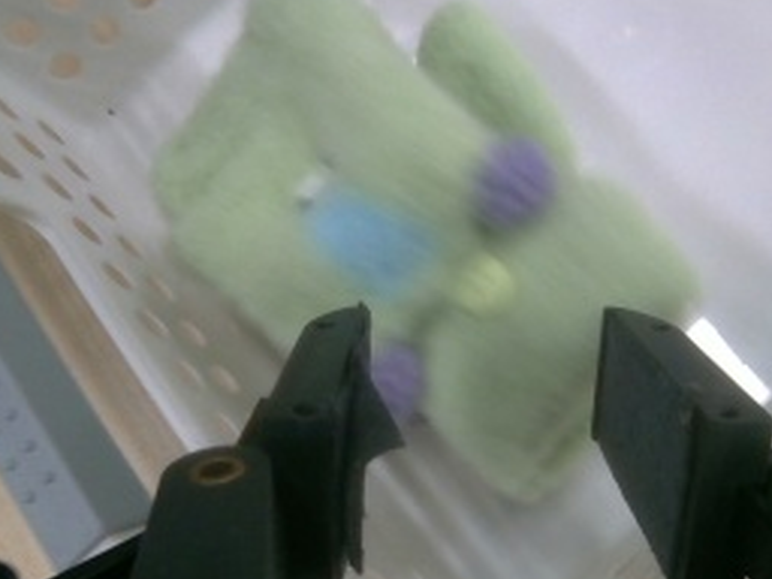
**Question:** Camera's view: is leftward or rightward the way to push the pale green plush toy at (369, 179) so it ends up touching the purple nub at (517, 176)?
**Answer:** Rightward.

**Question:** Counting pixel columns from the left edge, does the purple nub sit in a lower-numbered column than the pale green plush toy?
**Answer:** No.

